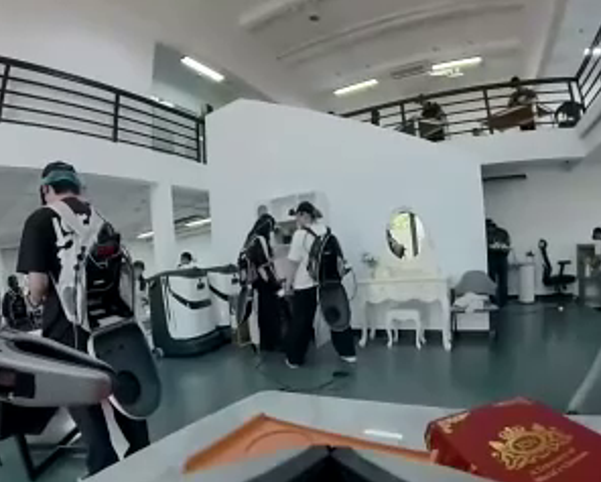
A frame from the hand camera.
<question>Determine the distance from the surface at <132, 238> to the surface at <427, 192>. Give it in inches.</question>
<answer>236.7 inches.</answer>
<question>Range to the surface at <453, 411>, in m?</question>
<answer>0.436 meters.</answer>
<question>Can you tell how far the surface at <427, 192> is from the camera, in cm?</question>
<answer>333.9 centimeters.</answer>
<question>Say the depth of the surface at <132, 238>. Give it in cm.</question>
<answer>645.3 centimeters.</answer>
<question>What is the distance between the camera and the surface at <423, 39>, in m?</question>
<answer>6.214 meters.</answer>
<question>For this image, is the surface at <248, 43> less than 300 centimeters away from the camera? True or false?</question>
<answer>False.</answer>
